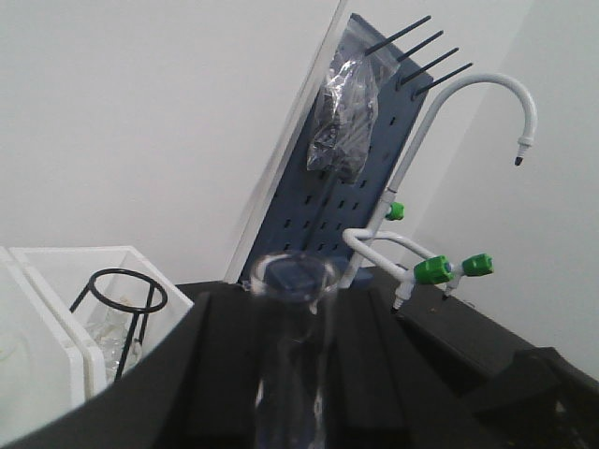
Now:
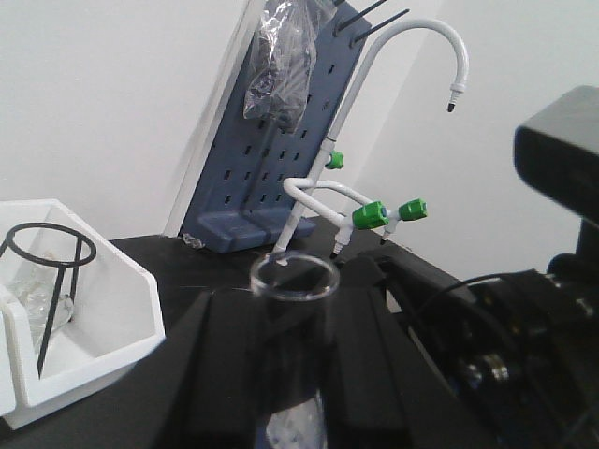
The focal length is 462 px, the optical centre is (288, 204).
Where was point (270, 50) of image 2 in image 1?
[334, 106]
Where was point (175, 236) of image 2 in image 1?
[234, 283]
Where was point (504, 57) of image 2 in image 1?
[574, 109]
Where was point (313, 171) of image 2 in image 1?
[372, 222]
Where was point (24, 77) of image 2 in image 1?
[111, 133]
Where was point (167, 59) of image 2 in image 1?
[237, 115]
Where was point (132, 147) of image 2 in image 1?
[200, 196]
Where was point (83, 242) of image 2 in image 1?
[155, 289]
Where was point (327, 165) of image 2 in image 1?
[387, 216]
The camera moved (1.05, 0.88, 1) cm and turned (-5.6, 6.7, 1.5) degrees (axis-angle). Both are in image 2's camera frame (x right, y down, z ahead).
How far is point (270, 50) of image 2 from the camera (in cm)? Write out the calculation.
Match in image 1: (334, 106)
Lens distortion: small
With the camera's turn undone = (334, 106) rotated by (5.6, -6.7, -1.5) degrees = (277, 58)
Parallax in y = 58 - 50 = 8 px, too small to triangulate
Estimated depth ≈ 76.5 cm
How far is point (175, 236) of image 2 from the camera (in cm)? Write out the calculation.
Match in image 1: (234, 283)
Lens distortion: small
With the camera's turn undone = (234, 283) rotated by (5.6, -6.7, -1.5) degrees = (181, 240)
Parallax in x = 181 - 175 = 6 px, too small to triangulate
Estimated depth ≈ 89.2 cm
